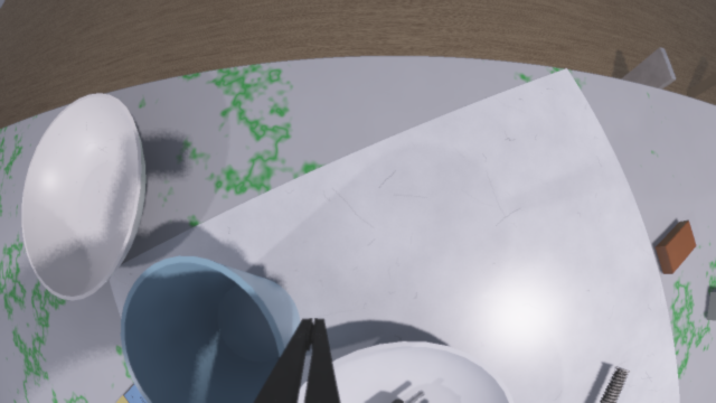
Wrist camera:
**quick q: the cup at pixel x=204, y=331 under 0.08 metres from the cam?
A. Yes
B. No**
B. No

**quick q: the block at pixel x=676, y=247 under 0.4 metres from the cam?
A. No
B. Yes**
B. Yes

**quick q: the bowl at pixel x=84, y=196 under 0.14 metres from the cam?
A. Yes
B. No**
B. No

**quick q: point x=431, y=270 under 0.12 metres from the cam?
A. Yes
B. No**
B. No

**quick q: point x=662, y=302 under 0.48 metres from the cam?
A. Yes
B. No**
A. Yes

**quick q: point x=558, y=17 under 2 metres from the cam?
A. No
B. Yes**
B. Yes

